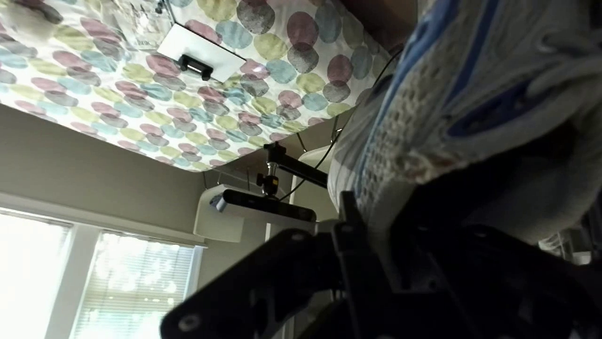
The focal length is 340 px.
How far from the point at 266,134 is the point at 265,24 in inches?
33.95

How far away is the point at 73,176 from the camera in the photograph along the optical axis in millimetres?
2750

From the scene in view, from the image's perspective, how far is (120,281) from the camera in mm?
2927

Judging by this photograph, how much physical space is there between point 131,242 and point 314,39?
100.54 inches

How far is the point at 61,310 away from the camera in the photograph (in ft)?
8.450

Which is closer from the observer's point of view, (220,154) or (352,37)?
(352,37)

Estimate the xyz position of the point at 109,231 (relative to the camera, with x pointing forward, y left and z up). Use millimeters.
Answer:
(2913, 1634, -501)

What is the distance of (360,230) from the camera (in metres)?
0.126

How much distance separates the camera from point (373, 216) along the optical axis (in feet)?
0.435

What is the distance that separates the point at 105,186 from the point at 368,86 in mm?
2407

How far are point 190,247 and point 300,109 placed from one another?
2207 millimetres

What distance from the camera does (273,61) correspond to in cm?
145.9

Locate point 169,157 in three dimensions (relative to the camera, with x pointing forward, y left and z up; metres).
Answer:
(2.530, 0.982, 0.107)

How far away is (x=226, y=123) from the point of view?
2003 mm

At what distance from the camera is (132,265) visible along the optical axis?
3.021 metres

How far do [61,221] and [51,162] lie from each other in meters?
0.464

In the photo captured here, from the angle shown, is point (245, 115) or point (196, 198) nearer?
point (245, 115)

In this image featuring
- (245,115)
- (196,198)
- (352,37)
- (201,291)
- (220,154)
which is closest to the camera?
(201,291)

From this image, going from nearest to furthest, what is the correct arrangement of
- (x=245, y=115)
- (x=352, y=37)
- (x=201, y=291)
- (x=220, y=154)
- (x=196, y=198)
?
(x=201, y=291) → (x=352, y=37) → (x=245, y=115) → (x=220, y=154) → (x=196, y=198)

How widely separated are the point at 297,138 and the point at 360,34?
4.670ft

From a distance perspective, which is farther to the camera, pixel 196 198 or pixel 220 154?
pixel 196 198

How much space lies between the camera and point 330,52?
1458 millimetres

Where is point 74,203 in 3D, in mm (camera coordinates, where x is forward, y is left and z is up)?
(2724, 1810, -245)
